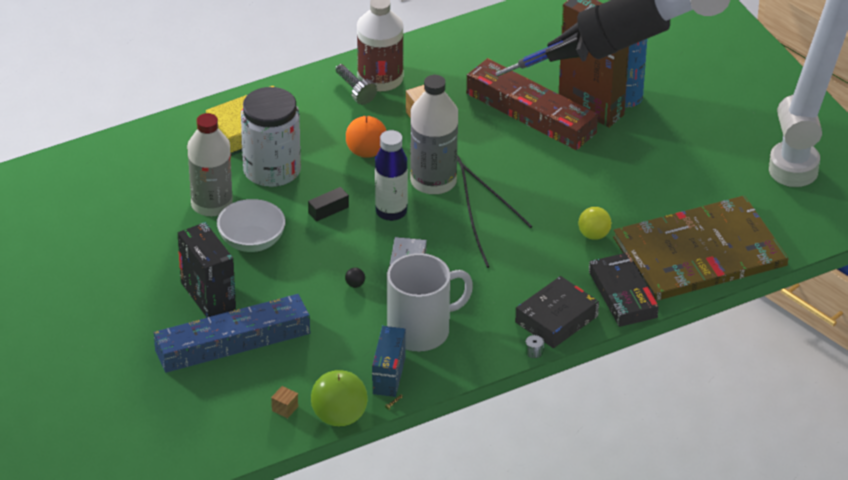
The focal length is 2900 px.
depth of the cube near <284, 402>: 3.82 m.
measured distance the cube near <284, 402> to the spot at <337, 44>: 1.96 m.
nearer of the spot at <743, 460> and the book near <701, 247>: The book near <701, 247>.
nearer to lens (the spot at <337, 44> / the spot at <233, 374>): The spot at <233, 374>.
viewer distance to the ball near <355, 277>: 4.00 m.
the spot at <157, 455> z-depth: 3.78 m.
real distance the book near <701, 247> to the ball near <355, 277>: 0.49 m.
